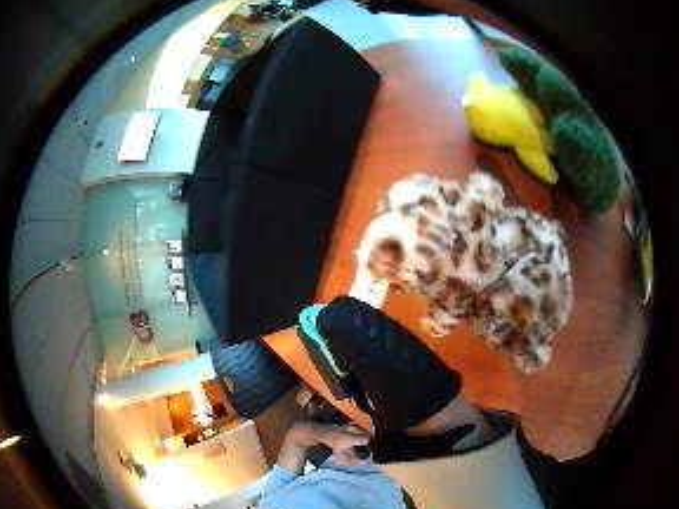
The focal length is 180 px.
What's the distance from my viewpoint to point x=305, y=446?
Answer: 330 millimeters.
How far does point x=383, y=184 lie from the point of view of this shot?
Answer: 188 millimeters.
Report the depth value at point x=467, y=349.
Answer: 129 millimeters.
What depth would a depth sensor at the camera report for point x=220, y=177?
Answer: 403 millimeters.
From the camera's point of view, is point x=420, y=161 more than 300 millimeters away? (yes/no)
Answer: No.
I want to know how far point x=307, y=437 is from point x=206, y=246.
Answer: 607 millimeters.
